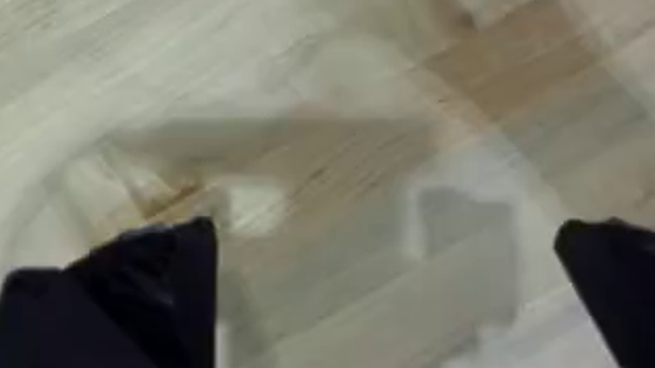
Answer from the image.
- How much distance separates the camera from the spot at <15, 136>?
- 38.4 cm
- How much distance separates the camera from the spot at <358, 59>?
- 40.8 cm
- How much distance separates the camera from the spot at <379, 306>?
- 40.5 cm
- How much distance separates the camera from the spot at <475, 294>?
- 41.1 cm
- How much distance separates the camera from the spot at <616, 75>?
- 42.4 cm
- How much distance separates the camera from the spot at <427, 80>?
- 41.2 cm
